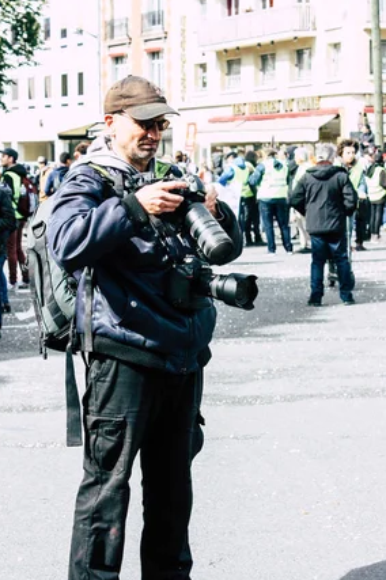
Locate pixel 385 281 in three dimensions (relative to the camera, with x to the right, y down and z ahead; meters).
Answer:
(2.47, -0.10, 19.69)

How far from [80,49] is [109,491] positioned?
6954 centimetres

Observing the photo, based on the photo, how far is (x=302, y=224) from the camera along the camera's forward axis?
25.9 m

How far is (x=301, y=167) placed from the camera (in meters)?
24.4

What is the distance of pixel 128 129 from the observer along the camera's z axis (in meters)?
4.80

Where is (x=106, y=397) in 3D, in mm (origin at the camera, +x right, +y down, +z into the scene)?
(-271, 337, 4808)

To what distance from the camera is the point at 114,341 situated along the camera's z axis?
187 inches

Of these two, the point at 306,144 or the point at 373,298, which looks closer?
the point at 373,298

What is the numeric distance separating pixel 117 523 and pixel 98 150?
46.8 inches

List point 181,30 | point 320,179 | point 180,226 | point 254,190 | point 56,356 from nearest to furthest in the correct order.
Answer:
point 180,226
point 56,356
point 320,179
point 254,190
point 181,30

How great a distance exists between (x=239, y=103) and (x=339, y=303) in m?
41.1

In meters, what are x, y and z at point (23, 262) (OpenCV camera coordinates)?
(-2.31, -0.37, 20.85)

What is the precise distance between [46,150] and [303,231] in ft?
176

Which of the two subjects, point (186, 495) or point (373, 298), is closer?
point (186, 495)

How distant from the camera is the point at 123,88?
4.81 meters

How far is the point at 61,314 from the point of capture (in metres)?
4.87

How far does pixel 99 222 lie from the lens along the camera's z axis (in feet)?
15.1

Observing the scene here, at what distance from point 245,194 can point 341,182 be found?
11.2 meters

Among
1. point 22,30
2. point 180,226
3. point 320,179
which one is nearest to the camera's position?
point 180,226

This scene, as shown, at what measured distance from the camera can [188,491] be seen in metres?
5.05

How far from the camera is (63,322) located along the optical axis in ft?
16.0

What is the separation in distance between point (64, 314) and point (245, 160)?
78.8 feet

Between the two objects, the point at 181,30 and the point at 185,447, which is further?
the point at 181,30
